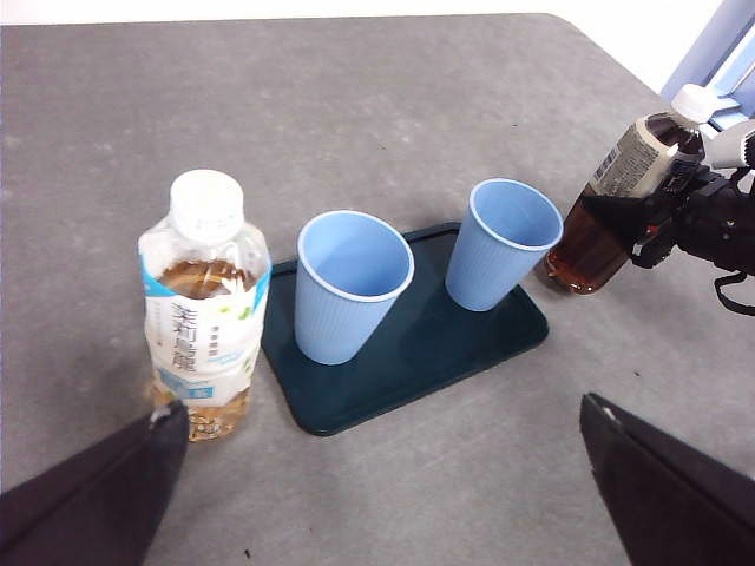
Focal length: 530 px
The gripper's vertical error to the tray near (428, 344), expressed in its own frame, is 15.2 centimetres down.
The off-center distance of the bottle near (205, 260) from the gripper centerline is 8.7 centimetres left.
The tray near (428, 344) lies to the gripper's right.
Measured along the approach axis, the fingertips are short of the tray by 33.2 centimetres.
